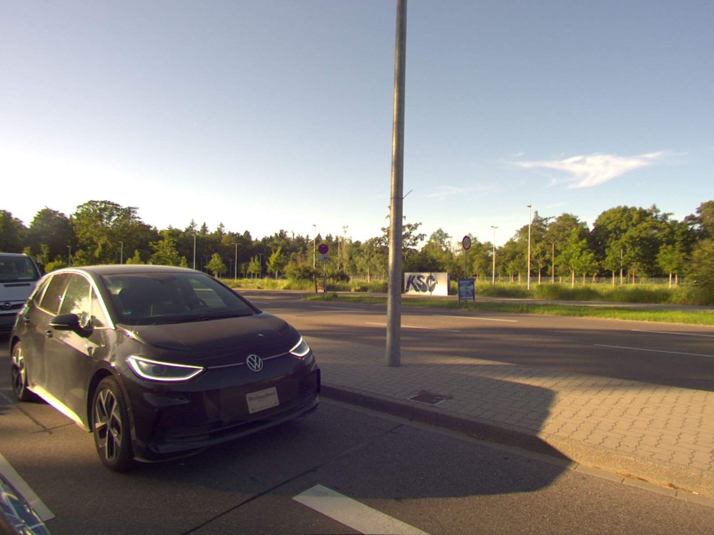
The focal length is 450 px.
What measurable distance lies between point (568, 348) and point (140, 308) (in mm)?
7256

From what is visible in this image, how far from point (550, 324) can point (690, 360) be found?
538cm

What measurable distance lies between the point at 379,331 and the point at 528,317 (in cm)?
692

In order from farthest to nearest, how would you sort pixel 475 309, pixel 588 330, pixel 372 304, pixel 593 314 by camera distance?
pixel 372 304
pixel 475 309
pixel 593 314
pixel 588 330

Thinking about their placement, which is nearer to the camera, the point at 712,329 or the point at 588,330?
the point at 588,330

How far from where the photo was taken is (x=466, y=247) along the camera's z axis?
1890cm

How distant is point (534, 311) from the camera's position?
1670 centimetres

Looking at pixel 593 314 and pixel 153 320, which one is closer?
pixel 153 320

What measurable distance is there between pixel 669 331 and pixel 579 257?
3331 centimetres

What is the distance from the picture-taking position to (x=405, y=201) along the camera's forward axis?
627cm

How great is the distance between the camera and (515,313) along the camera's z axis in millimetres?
16885

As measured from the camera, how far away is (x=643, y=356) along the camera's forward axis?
24.6 ft

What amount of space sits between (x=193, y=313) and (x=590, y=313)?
569 inches

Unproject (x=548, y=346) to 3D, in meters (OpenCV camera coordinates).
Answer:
(3.66, 1.47, 8.54)

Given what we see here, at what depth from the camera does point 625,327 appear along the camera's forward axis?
1193 centimetres

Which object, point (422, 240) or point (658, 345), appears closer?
point (658, 345)

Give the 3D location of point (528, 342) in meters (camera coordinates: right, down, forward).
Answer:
(3.48, 1.48, 9.07)

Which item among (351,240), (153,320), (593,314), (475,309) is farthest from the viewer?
(351,240)

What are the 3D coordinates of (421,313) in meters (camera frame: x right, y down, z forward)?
(2.42, 1.67, 16.78)

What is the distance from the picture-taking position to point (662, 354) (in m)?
7.71

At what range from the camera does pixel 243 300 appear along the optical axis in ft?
15.4

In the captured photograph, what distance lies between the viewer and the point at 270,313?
445 centimetres

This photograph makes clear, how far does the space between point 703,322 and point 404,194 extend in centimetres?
1222
